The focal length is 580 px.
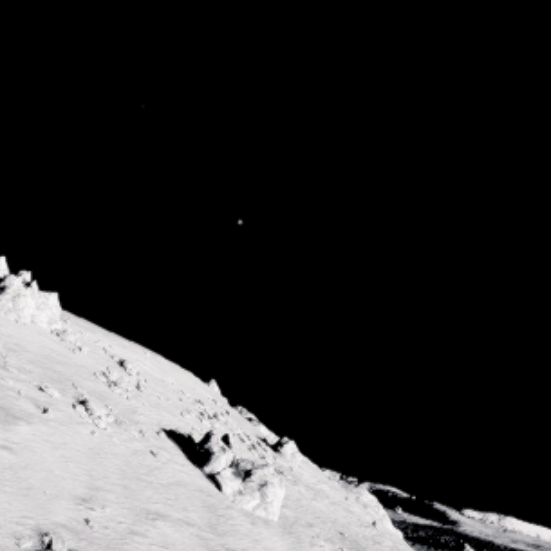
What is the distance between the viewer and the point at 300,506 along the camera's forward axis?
4357 centimetres

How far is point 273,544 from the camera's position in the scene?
3033 cm

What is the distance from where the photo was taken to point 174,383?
2277 inches

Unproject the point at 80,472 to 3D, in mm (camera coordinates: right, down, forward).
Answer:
(-8687, 8821, 24090)

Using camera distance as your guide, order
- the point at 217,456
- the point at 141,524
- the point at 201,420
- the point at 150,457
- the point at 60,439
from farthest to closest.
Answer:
1. the point at 201,420
2. the point at 217,456
3. the point at 150,457
4. the point at 60,439
5. the point at 141,524

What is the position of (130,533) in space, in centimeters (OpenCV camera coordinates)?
(-569, 1016, 2146)

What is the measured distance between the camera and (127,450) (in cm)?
3055

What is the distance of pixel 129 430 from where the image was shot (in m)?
33.5

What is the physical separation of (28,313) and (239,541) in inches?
965

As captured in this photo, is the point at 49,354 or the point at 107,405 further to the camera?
the point at 49,354

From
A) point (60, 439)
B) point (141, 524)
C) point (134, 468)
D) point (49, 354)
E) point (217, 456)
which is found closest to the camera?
point (141, 524)

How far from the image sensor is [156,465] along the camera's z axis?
3122 cm

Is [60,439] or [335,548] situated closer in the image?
[60,439]

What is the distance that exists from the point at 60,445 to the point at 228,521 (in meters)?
9.73

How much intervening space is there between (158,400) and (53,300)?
39.7 feet

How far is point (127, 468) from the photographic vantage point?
91.8ft

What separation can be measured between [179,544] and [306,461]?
5793 centimetres

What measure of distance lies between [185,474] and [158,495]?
5.83m

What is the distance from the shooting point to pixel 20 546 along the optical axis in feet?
52.8

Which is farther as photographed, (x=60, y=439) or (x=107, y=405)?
(x=107, y=405)

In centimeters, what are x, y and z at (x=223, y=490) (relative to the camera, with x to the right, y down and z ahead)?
(-327, 1279, 3345)

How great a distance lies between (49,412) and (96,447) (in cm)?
302

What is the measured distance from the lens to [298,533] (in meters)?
35.4
